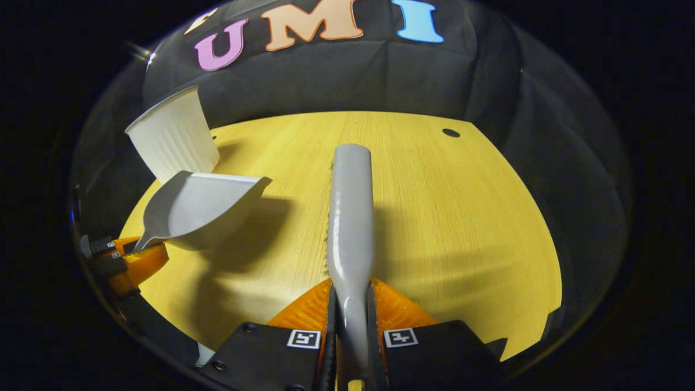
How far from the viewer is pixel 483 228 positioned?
22.2 centimetres

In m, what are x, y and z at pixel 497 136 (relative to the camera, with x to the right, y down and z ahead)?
(0.560, -0.277, 0.531)

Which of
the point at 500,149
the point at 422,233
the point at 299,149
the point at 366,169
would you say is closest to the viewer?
the point at 366,169

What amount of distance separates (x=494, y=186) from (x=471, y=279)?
0.713 feet

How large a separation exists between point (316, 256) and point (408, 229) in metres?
0.119

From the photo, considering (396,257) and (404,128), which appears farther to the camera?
(404,128)

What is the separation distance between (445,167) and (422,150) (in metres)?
0.066

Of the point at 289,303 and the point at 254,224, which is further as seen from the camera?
the point at 254,224

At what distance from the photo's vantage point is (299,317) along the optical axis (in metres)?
0.080

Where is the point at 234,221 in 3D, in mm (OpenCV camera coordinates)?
(-117, 28, 173)

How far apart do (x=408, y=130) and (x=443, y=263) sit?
368 mm

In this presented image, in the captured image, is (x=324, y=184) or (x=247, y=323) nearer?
(x=247, y=323)

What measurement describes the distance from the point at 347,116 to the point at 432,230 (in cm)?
43.7

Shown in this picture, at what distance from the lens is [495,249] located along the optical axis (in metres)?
0.194

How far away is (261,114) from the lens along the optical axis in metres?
0.605

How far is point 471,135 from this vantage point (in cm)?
43.5

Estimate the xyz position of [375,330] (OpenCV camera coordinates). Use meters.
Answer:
(0.014, 0.072, 0.069)

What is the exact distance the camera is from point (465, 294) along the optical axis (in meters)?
0.158

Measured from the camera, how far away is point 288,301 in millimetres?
167

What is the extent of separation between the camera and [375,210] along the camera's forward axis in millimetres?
255

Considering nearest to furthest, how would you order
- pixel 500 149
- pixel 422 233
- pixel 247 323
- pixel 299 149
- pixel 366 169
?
pixel 247 323, pixel 366 169, pixel 422 233, pixel 299 149, pixel 500 149

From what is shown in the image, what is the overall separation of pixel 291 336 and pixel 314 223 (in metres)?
0.190

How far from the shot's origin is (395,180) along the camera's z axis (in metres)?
0.298
